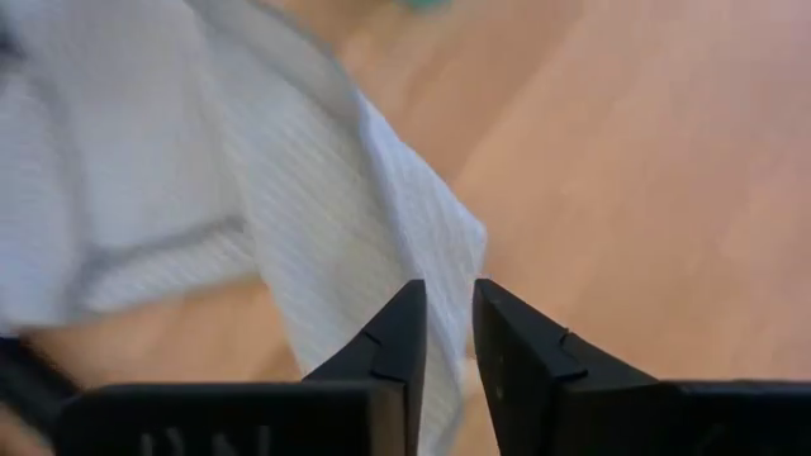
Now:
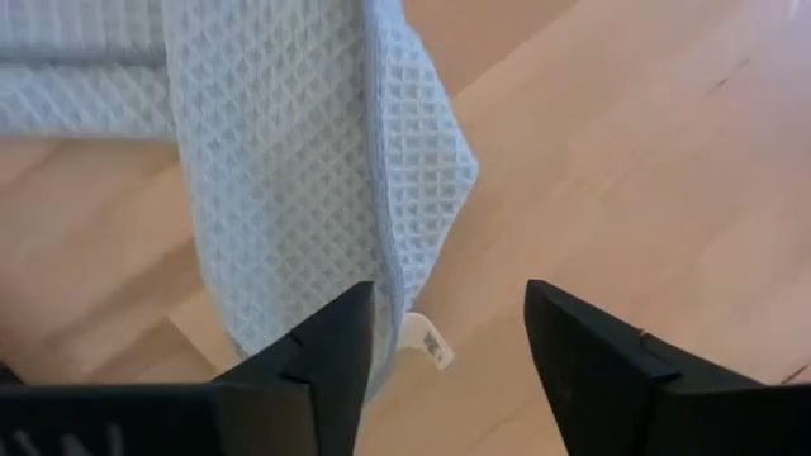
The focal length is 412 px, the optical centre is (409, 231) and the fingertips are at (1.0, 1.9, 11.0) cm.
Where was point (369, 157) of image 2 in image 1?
[398, 248]
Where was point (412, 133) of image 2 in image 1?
[426, 224]
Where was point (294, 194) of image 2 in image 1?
[349, 289]
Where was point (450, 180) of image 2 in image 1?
[465, 250]
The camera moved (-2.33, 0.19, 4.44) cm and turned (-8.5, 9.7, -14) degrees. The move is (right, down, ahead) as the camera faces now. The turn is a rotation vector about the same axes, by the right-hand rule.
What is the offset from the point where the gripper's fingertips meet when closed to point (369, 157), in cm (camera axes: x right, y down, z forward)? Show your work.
Match in image 1: (398, 248)
Lens distortion: small
Without the rotation = (398, 248) rotated by (8.5, -9.7, 14) degrees = (331, 175)
Parallax in x = 331 - 369 = -38 px
Pixels from centre = 331 - 409 = -78 px
Depth = (focal length * move right - pixels from centre * move ahead) / parallax = (412 * (-2.33) - (-78) * 4.44) / (-38) = (-959.96 - (-346.32)) / (-38) = -613.64 / (-38) = 16.1 cm
Right of the camera = (x - centre x) * depth / focal length = (369 - 409) * 16.1 / 412 = -1.6 cm
Down from the camera = (y - centre y) * depth / focal length = (157 - 231) * 16.1 / 412 = -2.9 cm
Offset = (right, down, depth) - fingertips = (-1.6, -2.9, 16.1) - (1.0, 1.9, 11.0) = (-2.6, -4.8, 5.1) cm
Would the fingertips close on that exact spot? no
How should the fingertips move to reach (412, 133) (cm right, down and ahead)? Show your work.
Match in image 1: (426, 224)
Lens distortion: small
Without the rotation = (426, 224) rotated by (8.5, -9.7, 14) degrees = (365, 158)
Parallax in x = 365 - 412 = -47 px
Pixels from centre = 365 - 409 = -44 px
Depth = (focal length * move right - pixels from centre * move ahead) / parallax = (412 * (-2.33) - (-44) * 4.44) / (-47) = (-959.96 - (-195.36)) / (-47) = -764.6 / (-47) = 16.3 cm
Right of the camera = (x - centre x) * depth / focal length = (412 - 409) * 16.3 / 412 = 0.1 cm
Down from the camera = (y - centre y) * depth / focal length = (133 - 231) * 16.3 / 412 = -3.9 cm
Offset = (right, down, depth) - fingertips = (0.1, -3.9, 16.3) - (1.0, 1.9, 11.0) = (-0.9, -5.8, 5.3) cm
Would the fingertips close on that exact spot? no
